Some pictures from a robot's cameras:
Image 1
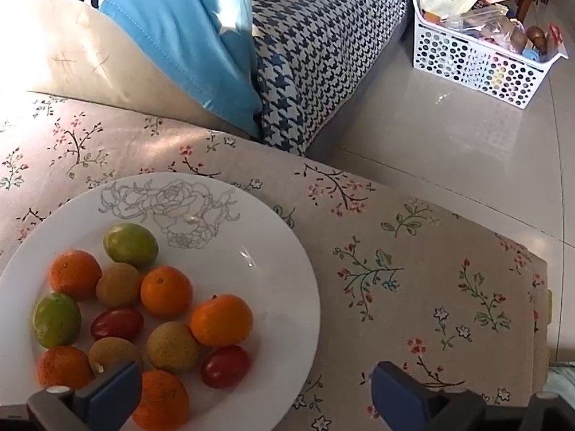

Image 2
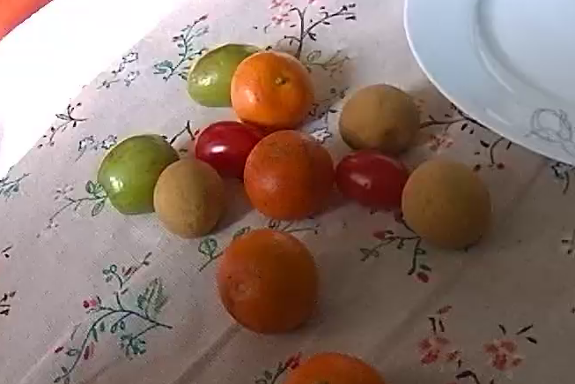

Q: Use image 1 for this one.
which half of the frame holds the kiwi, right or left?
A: Left
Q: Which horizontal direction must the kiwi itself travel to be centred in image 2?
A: Left
